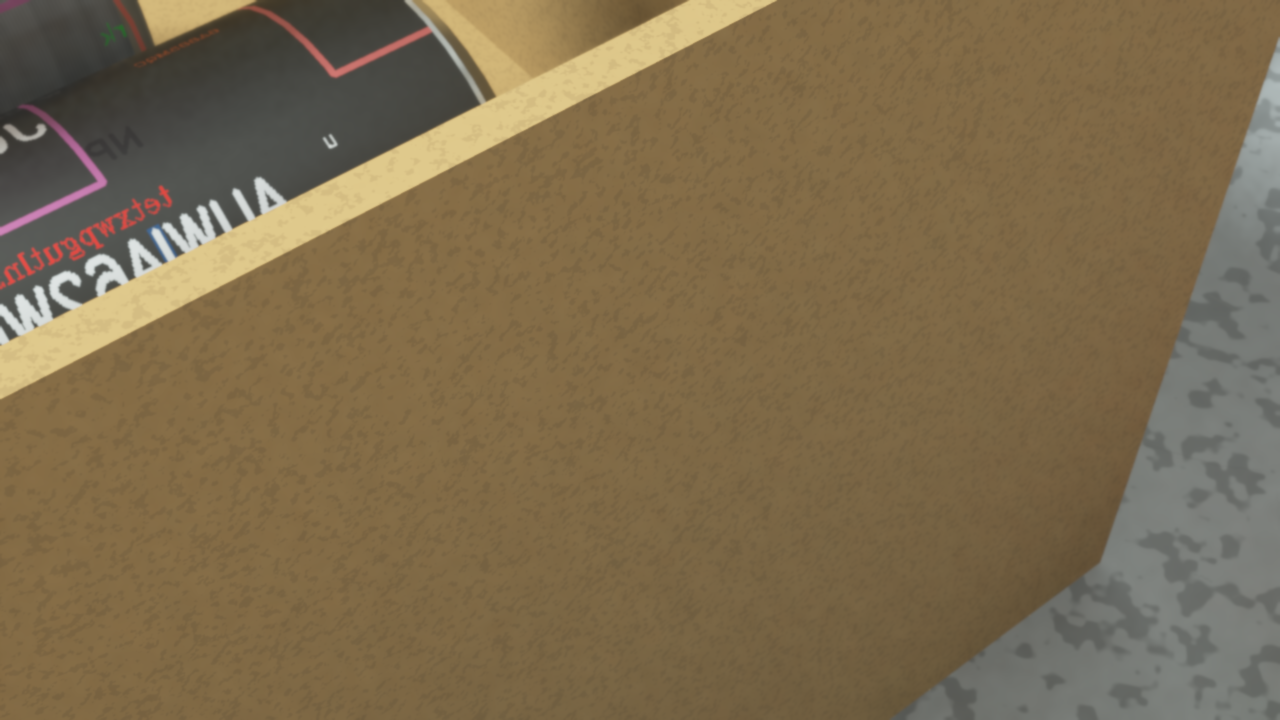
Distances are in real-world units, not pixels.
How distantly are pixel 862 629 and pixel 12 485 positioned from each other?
0.528 ft

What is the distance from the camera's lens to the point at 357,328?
16.0 cm

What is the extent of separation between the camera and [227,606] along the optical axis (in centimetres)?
17.2

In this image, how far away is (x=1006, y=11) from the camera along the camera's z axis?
0.196 meters

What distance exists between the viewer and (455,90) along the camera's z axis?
30.9cm

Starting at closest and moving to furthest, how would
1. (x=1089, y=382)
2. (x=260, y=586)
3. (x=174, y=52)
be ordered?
(x=260, y=586) → (x=1089, y=382) → (x=174, y=52)

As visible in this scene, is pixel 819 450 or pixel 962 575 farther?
pixel 962 575

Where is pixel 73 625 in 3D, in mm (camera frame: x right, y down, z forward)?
(-48, 23, 160)

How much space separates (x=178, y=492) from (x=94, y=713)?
0.026 metres

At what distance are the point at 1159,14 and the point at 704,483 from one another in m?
0.076

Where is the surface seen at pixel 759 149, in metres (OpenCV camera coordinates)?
(0.012, -0.020, 0.182)

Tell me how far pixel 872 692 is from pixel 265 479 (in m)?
0.159

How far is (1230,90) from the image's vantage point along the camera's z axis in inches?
9.63

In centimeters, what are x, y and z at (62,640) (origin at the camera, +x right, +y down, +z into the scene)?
(-4.9, 2.4, 16.0)

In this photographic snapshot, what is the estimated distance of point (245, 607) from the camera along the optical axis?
17.4cm

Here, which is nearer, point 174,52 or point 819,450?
point 819,450

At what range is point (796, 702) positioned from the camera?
28.1cm

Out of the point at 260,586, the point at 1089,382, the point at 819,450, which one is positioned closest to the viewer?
the point at 260,586

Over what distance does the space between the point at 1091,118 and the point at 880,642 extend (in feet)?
0.322

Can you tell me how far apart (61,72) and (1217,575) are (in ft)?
0.738

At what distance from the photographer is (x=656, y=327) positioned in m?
0.190

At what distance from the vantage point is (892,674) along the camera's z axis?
30.1 cm

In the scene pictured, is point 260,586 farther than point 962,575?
No
